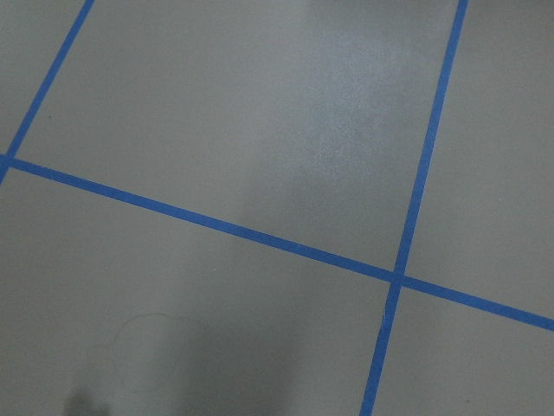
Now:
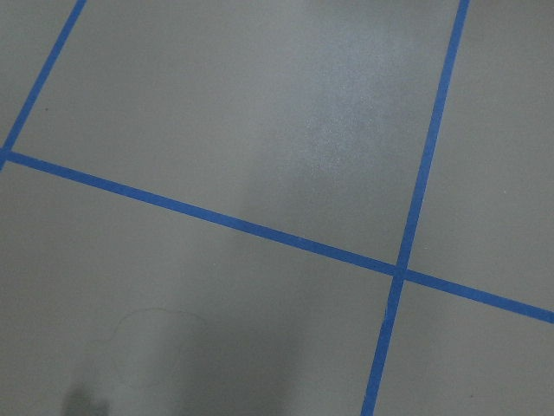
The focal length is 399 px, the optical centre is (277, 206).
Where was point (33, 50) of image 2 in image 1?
[36, 59]
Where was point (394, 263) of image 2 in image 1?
[391, 269]
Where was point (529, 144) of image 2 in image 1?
[524, 152]
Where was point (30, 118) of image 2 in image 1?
[33, 125]
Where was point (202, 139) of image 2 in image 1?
[202, 146]
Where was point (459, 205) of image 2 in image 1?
[455, 213]
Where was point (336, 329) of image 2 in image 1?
[334, 335]
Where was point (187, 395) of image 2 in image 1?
[187, 400]
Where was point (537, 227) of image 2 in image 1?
[533, 234]
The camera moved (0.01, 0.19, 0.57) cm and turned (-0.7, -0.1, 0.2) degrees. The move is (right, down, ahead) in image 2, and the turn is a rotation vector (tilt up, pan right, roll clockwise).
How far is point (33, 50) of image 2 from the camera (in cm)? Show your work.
Match in image 1: (36, 59)
Lens distortion: small
With the camera's turn undone = (36, 59) rotated by (0.7, 0.1, -0.2) degrees = (35, 54)
Parallax in y = 54 - 50 = 4 px, too small to triangulate
Depth ≈ 42.4 cm
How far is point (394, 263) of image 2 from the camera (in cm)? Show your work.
Match in image 1: (391, 269)
Lens distortion: small
With the camera's turn undone = (391, 269) rotated by (0.7, 0.1, -0.2) degrees = (392, 264)
Parallax in x = 392 - 394 = -2 px, too small to triangulate
Depth ≈ 37.0 cm
